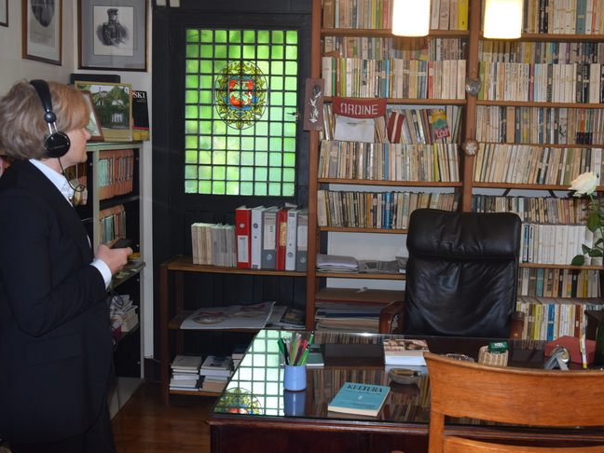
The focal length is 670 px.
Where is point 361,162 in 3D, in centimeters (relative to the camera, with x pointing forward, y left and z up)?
(360, -32, 34)

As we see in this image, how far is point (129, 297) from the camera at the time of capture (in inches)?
146

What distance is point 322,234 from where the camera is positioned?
3867 millimetres

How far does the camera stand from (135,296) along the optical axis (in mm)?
3847

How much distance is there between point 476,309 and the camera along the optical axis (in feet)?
9.48

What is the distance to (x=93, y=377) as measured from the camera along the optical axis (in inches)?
71.4

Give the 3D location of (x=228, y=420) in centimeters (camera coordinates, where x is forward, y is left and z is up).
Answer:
(166, 18, -48)

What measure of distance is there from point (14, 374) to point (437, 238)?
1862 millimetres

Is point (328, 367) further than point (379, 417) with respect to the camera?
Yes

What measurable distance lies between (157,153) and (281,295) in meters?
1.11

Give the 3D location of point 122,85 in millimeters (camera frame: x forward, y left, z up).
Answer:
(3564, 945, 744)

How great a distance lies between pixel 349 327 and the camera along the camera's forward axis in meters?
3.49

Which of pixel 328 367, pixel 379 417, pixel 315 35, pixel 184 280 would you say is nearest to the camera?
pixel 379 417

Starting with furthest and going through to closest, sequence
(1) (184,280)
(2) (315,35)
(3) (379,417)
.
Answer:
(1) (184,280) > (2) (315,35) > (3) (379,417)

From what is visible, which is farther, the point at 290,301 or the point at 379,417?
the point at 290,301

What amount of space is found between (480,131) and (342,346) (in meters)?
1.86

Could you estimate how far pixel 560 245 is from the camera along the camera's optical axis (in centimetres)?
356

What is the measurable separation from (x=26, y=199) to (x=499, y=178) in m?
2.63

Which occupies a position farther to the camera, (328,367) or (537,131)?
(537,131)

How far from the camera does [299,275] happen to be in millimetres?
3629

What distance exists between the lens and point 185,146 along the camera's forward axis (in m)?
3.93

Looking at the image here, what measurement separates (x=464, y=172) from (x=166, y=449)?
6.65ft

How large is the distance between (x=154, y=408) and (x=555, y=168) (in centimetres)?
253
